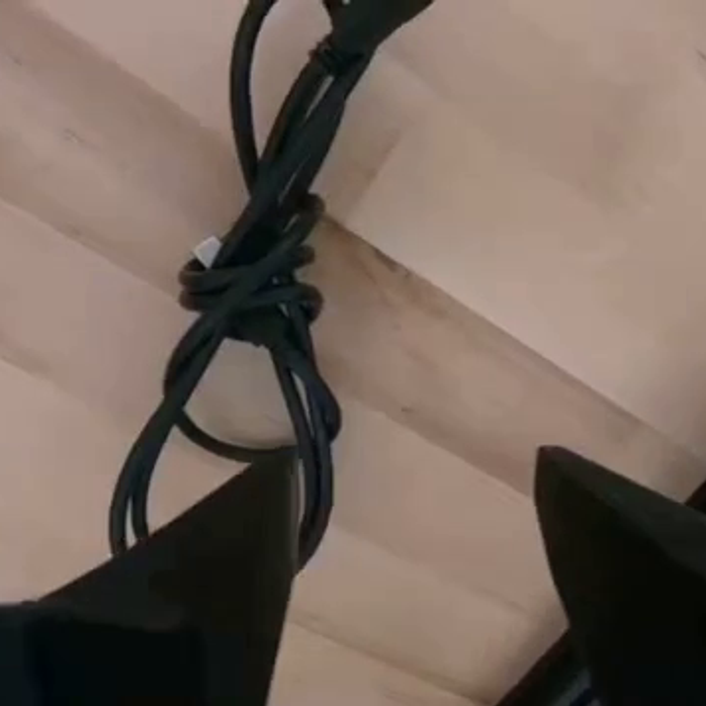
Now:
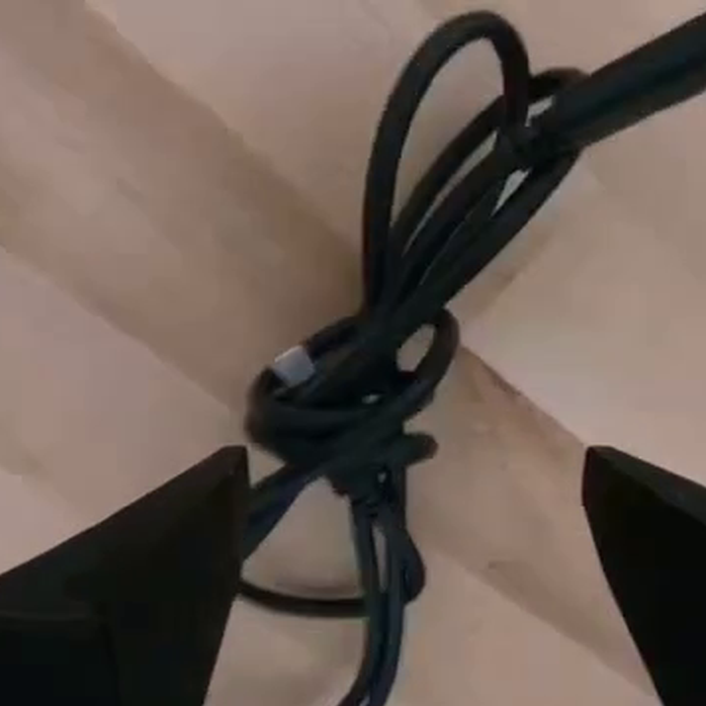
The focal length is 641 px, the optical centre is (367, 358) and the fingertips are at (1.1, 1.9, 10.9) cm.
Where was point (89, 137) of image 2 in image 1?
[41, 99]
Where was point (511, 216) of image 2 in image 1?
[326, 111]
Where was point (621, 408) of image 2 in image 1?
[486, 271]
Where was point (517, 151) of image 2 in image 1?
[318, 59]
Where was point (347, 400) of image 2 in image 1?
[242, 260]
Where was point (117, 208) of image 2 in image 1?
[69, 151]
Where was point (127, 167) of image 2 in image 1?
[71, 118]
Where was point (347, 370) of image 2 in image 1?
[236, 234]
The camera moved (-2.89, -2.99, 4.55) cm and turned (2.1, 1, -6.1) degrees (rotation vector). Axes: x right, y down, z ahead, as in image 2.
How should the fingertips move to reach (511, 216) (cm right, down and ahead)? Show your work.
In image 1: (326, 111)
Lens distortion: small
Without the rotation = (326, 111) rotated by (-2.1, -1, 6.1) degrees = (340, 134)
Parallax in x = 340 - 511 = -171 px
Pixels from centre = 340 - 367 = -27 px
Depth = (focal length * move right - pixels from centre * move ahead) / parallax = (641 * (-2.89) - (-27) * 4.55) / (-171) = (-1852.49 - (-122.85)) / (-171) = -1729.64 / (-171) = 10.1 cm
Right of the camera = (x - centre x) * depth / focal length = (511 - 367) * 10.1 / 641 = 2.3 cm
Down from the camera = (y - centre y) * depth / focal length = (216 - 358) * 10.1 / 641 = -2.2 cm
Offset = (right, down, depth) - fingertips = (2.3, -2.2, 10.1) - (1.1, 1.9, 10.9) = (1.2, -4.1, -0.8) cm
Between the fingers? no
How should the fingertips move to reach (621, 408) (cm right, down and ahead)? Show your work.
In image 1: (486, 271)
Lens distortion: small
Without the rotation = (486, 271) rotated by (-2.1, -1, 6.1) degrees = (481, 307)
Parallax in x = 481 - 621 = -140 px
Pixels from centre = 481 - 367 = 114 px
Depth = (focal length * move right - pixels from centre * move ahead) / parallax = (641 * (-2.89) - 114 * 4.55) / (-140) = (-1852.49 - 518.7) / (-140) = -2371.19 / (-140) = 16.9 cm
Right of the camera = (x - centre x) * depth / focal length = (621 - 367) * 16.9 / 641 = 6.7 cm
Down from the camera = (y - centre y) * depth / focal length = (408 - 358) * 16.9 / 641 = 1.3 cm
Offset = (right, down, depth) - fingertips = (6.7, 1.3, 16.9) - (1.1, 1.9, 10.9) = (5.6, -0.6, 6.0) cm
Between the fingers? no
